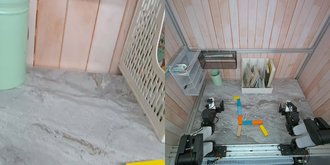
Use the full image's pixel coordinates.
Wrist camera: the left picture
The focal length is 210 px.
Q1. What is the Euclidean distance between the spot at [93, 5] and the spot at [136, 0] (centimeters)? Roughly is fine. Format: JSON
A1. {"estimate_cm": 10}

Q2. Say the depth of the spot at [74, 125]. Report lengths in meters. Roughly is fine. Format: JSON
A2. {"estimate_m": 0.36}

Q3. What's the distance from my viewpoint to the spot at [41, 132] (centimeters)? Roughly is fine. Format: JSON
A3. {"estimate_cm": 33}

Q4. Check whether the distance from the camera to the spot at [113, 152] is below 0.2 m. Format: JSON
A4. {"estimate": false}

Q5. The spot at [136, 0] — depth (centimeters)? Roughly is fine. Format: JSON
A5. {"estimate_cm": 50}

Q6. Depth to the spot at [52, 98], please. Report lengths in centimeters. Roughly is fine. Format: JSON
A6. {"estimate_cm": 40}

